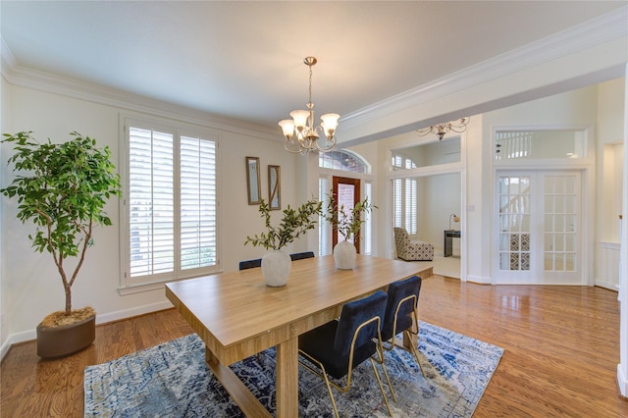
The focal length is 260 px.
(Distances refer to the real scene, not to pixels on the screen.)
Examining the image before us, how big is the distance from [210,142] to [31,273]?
2.35m

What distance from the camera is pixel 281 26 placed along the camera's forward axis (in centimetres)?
187

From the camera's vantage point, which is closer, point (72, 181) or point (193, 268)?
point (72, 181)

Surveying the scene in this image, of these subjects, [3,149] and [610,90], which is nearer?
[3,149]

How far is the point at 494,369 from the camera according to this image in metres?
2.11

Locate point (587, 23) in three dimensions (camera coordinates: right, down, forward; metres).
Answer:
(1.97, -1.34, 1.84)

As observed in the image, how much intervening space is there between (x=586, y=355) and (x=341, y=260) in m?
2.34

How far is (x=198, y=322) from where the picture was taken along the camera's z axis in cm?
131

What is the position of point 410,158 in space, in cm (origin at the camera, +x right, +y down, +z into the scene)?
(264, -138, 698)

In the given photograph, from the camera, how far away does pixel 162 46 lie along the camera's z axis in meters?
2.11

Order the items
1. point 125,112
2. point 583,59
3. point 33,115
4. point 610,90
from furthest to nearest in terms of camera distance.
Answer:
point 610,90, point 125,112, point 33,115, point 583,59

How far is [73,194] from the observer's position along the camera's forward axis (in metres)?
2.21

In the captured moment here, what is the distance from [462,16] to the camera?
1.79 meters

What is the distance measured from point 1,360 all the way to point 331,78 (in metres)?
3.92

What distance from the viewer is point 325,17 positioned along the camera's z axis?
5.82 feet

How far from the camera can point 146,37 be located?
2.00 meters

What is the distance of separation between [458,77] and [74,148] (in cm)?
364

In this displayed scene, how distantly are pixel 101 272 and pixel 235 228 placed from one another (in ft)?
5.40

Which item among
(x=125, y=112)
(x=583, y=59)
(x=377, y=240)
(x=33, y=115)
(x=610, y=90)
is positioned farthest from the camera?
(x=377, y=240)

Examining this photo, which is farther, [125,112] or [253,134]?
[253,134]

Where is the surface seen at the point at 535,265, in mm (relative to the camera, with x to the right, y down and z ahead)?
(3753, 957, 4336)

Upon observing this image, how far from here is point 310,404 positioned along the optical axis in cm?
173

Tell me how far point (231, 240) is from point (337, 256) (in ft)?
6.95
